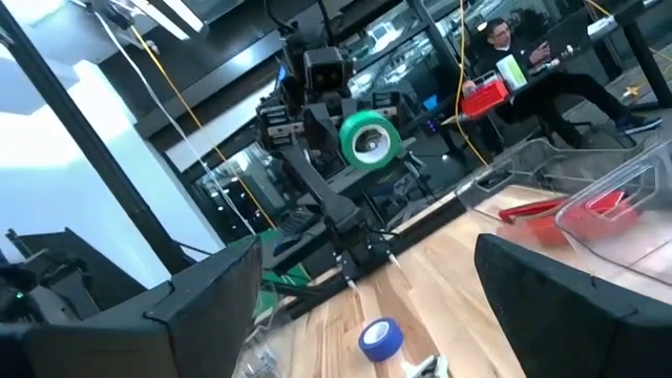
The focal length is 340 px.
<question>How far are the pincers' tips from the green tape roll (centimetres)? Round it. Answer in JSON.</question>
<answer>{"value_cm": 26}</answer>
